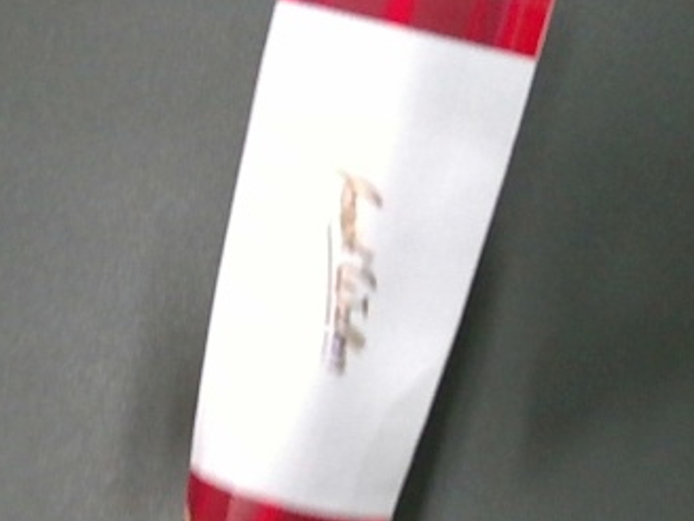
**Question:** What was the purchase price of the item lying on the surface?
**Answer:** The image does not show this.

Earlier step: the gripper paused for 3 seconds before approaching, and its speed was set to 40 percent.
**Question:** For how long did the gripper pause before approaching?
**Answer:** The gripper paused for 3 seconds.

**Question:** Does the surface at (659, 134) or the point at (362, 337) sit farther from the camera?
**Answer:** The surface at (659, 134).

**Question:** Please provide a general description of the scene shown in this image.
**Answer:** A single object with a broad white middle section and red sections at both ends lies at a slant on a plain dark grey surface. A blurred brownish marking that resembles lettering appears near the centre of the white section. The ends of the object extend beyond the top and bottom of the image.

